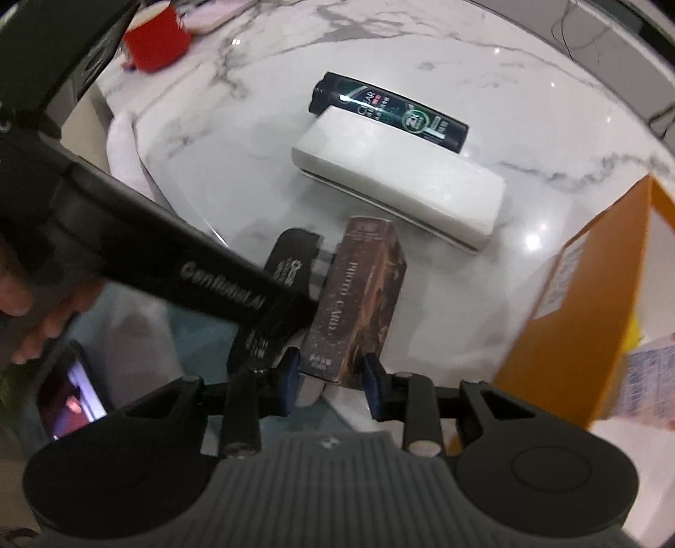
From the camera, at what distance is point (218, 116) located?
0.27m

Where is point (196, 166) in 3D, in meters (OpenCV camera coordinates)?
(-0.124, -0.106, 0.250)

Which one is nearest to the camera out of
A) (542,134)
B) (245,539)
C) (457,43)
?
(245,539)

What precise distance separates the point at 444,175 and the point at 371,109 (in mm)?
81

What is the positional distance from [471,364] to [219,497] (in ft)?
0.60

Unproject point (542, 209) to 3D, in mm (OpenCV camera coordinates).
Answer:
(171, -62, 213)

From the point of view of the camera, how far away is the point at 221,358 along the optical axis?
19.6 centimetres

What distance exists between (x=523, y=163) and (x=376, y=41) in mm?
227

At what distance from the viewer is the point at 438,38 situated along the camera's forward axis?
0.29m

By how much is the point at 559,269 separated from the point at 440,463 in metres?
0.19

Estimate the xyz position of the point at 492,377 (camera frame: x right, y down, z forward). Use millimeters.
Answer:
(103, 60, 180)

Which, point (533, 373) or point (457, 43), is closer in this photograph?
point (533, 373)

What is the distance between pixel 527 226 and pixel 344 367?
18.9 cm

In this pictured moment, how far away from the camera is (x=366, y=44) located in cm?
29.1

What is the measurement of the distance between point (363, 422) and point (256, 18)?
53.2 cm

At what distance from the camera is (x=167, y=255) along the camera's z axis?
0.214 ft

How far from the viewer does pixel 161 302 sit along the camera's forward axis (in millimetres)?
211

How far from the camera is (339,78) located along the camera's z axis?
0.22m

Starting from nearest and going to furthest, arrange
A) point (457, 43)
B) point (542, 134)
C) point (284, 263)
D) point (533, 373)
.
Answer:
point (533, 373) → point (284, 263) → point (542, 134) → point (457, 43)

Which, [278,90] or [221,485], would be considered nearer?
[221,485]

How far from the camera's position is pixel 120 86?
32.6cm

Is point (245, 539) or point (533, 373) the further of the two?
point (533, 373)

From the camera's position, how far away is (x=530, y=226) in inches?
8.24
